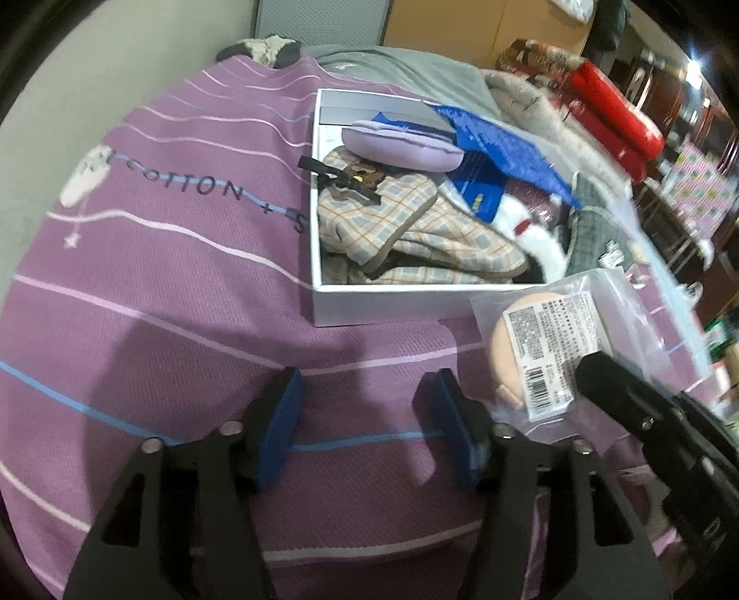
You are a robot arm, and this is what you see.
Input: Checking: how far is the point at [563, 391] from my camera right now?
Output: approx. 3.5 inches
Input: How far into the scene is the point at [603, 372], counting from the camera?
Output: approx. 3.0 inches
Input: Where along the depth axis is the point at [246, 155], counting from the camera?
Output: approx. 6.1 inches
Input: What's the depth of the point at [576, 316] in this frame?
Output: approx. 3.9 inches
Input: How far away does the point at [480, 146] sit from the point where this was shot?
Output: approx. 6.0 inches
